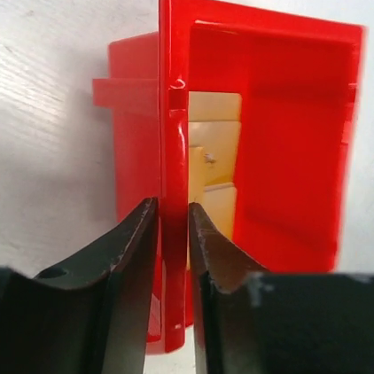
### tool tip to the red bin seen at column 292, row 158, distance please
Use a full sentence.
The separation between the fingertips and the red bin seen at column 292, row 158 measures 10.6 centimetres.

